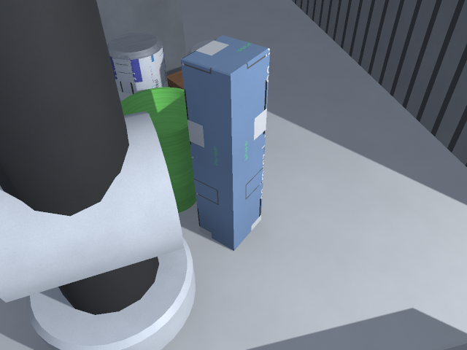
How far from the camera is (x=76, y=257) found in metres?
0.209

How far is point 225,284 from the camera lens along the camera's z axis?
0.326 m

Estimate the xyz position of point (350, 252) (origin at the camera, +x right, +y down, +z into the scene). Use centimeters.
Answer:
(10.5, 6.9, 34.8)

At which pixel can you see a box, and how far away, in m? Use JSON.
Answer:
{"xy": [227, 134], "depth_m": 0.266}

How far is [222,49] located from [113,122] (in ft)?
0.339

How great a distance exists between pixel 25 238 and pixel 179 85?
327mm

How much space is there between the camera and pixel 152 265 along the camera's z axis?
281 millimetres

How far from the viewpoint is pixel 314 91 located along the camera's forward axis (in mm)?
555

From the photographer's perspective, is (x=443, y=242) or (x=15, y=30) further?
(x=443, y=242)

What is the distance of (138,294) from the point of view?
0.896 ft

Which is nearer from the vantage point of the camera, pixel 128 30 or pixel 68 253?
pixel 68 253

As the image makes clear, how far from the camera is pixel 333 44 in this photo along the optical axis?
66.9 cm

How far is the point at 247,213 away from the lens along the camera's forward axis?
13.45 inches

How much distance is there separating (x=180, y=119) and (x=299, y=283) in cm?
18.6

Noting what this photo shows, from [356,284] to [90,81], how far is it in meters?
0.262

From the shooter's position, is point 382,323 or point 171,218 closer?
point 171,218

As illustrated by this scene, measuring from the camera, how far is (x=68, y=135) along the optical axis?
0.170 m

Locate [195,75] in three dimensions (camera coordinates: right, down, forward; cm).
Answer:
(-2.4, -6.4, 25.1)
